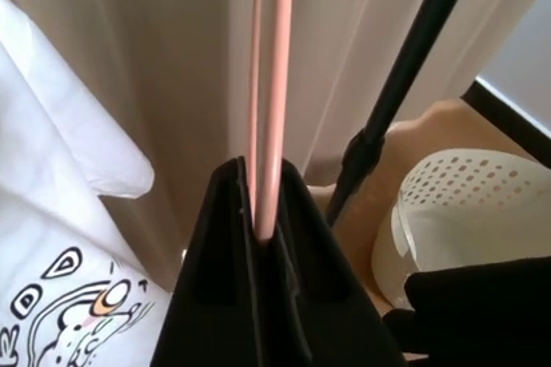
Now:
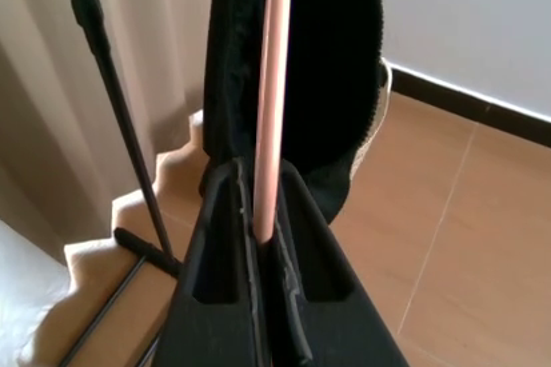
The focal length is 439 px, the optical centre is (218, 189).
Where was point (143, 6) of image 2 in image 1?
[366, 64]
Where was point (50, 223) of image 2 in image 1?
[182, 234]
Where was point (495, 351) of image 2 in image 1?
out of view
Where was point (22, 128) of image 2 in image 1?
[202, 170]
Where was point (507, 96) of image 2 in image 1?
out of view
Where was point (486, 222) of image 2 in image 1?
out of view
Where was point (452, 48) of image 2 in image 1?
out of view
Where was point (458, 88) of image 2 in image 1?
out of view
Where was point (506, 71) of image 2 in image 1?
out of view
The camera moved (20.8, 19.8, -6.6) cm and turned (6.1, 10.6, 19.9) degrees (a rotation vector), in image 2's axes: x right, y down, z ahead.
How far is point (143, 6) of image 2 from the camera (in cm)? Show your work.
Same point in image 1: (366, 64)
Lens distortion: small
With the camera's turn undone = (366, 64) rotated by (-6.1, -10.6, -19.9) degrees = (239, 89)
Disparity in x = 239 - 143 = 96 px
Pixels from centre = 239 - 218 = 21 px
Depth = (focal length * move right - pixels from centre * move ahead) / disparity = (439 * 20.8 - 21 * (-6.6)) / 96 = (9131.2 - (-138.6)) / 96 = 9269.8 / 96 = 96.6 cm
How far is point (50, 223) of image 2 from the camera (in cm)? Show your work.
Same point in image 1: (182, 234)
Lens distortion: small
With the camera's turn undone = (182, 234) rotated by (-6.1, -10.6, -19.9) degrees = (125, 308)
Disparity in y = 308 - 223 = 85 px
Pixels from centre = 308 - 189 = 119 px
Depth = (focal length * move down - pixels from centre * move ahead) / disparity = (439 * 19.8 - 119 * (-6.6)) / 85 = (8692.2 - (-785.4)) / 85 = 9477.6 / 85 = 111.5 cm
